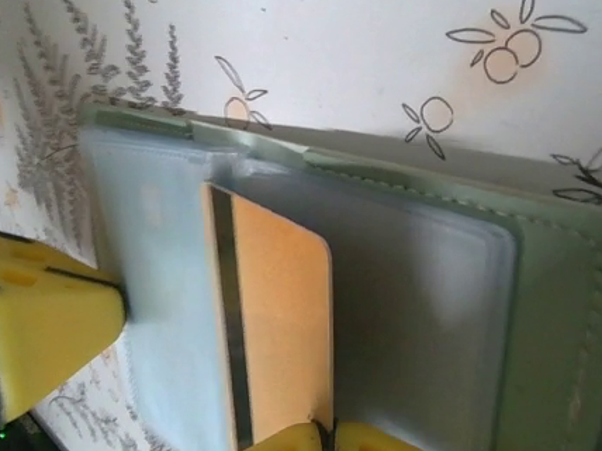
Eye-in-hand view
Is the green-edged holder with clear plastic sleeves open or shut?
Open
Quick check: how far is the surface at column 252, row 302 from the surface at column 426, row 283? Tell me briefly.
~0.043m
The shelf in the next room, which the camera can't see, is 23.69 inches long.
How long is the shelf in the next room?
The shelf in the next room is 23.69 inches long.
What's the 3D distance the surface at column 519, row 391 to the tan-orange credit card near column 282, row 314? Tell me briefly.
About 0.046m.
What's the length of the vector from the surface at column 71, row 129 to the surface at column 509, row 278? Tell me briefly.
~0.167m
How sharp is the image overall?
Somewhat soft and blurry
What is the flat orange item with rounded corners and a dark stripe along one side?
Card
